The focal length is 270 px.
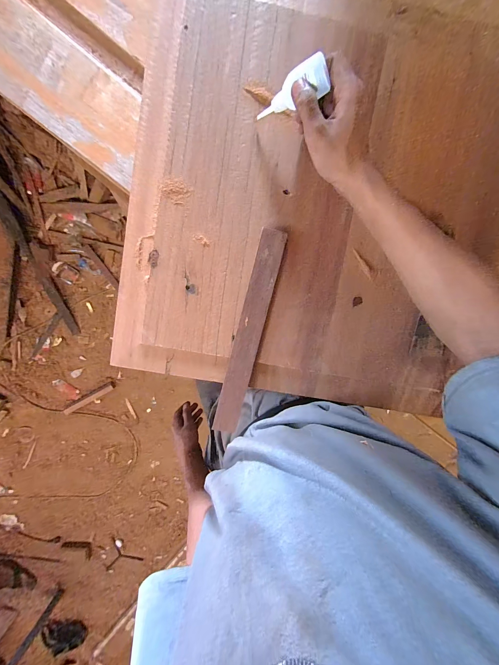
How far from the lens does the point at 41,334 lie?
1.427 metres

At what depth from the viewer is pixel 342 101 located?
27.6 centimetres

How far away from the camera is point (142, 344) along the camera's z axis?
369 mm

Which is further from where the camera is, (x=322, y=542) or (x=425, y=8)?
(x=425, y=8)

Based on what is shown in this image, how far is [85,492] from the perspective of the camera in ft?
5.398

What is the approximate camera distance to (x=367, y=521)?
0.675ft

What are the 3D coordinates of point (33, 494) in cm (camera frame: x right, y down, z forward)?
(-132.6, 99.2, 164.4)

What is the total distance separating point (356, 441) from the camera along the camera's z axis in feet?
0.950

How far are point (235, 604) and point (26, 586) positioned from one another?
2611 mm

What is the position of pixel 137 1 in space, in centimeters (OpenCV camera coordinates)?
(-14.1, -41.7, 33.8)

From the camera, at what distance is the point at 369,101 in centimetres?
34.0

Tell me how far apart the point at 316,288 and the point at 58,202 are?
1.480 metres

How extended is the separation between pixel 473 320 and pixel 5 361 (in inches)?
75.80

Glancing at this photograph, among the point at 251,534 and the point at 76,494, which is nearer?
the point at 251,534

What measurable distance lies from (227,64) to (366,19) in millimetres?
183

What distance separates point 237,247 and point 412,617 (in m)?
0.361

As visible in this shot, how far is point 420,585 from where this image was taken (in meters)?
0.165

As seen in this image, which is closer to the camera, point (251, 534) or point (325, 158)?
point (251, 534)

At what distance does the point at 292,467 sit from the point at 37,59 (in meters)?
0.576

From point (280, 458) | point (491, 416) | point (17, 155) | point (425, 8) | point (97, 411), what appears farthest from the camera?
point (97, 411)

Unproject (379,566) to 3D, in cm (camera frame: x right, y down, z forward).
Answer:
(8.7, 15.6, 17.8)

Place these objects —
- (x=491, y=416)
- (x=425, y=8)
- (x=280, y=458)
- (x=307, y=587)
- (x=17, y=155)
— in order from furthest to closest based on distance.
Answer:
(x=17, y=155)
(x=425, y=8)
(x=280, y=458)
(x=491, y=416)
(x=307, y=587)

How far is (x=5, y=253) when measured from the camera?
1262 mm
